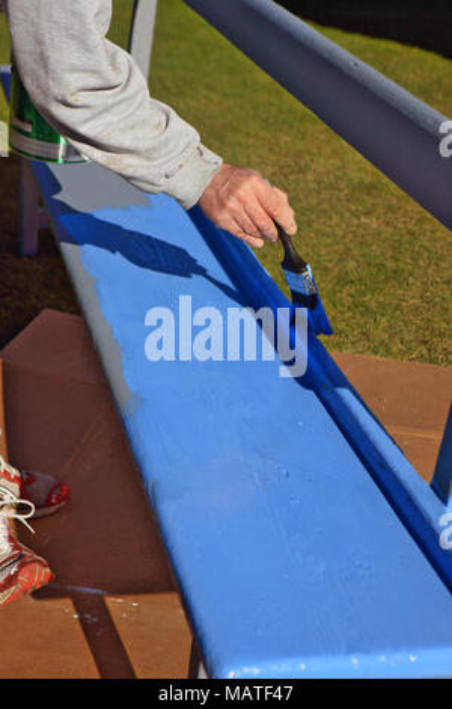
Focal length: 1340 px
Of the paintbrush handle and the point at column 404, row 296, the more distant from the viewpoint is the point at column 404, row 296.
The actual distance between the paintbrush handle @ column 291, row 252 and the bench support leg @ column 27, row 211 is close to 1.22 metres.
Looking at the point at column 274, row 462 and the bench support leg @ column 27, row 211, what sits nearer the lens is the point at column 274, row 462.
The point at column 369, row 316 sits 3.00 metres from the camera.
